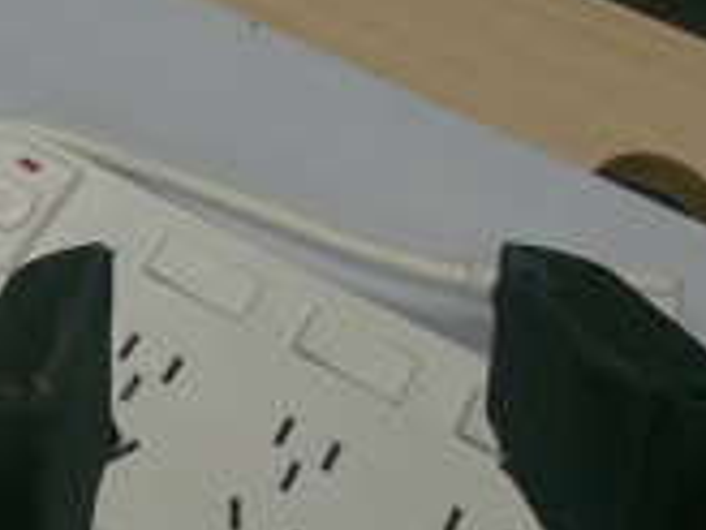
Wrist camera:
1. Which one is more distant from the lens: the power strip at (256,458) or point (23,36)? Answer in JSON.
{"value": "point (23,36)"}
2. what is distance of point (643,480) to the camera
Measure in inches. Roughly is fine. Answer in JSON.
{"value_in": 3}
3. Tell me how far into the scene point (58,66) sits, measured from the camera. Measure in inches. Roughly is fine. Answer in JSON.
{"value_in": 12}
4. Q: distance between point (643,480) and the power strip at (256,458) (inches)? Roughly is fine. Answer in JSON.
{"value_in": 6}
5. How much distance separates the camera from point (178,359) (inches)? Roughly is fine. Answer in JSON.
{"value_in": 9}
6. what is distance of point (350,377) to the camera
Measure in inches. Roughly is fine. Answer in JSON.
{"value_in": 9}
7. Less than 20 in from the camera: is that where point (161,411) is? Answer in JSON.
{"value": true}
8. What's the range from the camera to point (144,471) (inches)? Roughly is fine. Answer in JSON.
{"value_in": 8}
